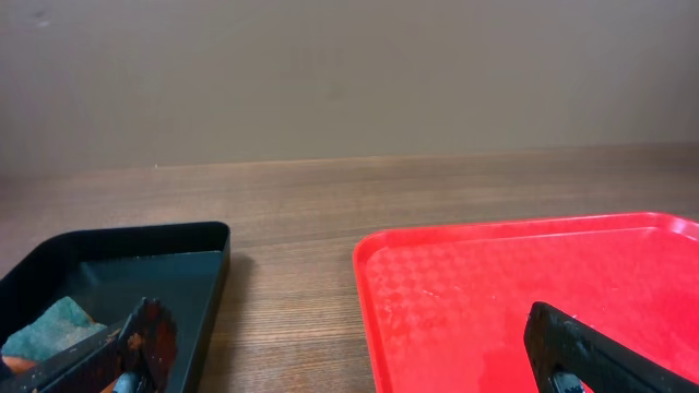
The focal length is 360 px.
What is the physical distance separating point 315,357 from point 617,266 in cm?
31.7

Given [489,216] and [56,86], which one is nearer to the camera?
[489,216]

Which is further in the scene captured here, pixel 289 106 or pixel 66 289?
pixel 289 106

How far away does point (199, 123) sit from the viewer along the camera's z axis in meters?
0.561

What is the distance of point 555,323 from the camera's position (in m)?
0.083

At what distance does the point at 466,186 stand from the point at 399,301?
0.255 metres

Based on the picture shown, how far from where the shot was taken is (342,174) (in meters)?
0.554

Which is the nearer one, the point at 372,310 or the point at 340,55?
the point at 372,310

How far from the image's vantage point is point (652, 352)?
276 mm

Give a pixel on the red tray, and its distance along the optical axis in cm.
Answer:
(524, 285), 34.0 cm

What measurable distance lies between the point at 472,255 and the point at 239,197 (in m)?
0.316

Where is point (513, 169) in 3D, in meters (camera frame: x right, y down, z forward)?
(0.259, -0.045, 0.559)

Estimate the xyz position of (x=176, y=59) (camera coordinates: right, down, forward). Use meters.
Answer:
(-0.252, -0.201, 0.510)

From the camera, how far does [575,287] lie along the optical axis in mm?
336

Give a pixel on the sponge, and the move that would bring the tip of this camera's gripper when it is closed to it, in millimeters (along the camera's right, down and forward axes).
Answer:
(56, 328), offset (-219, 64, 167)

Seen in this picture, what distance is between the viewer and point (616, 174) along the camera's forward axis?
1.784ft

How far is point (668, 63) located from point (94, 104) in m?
0.914

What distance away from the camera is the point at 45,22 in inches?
18.70

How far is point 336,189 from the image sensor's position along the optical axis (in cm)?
51.3
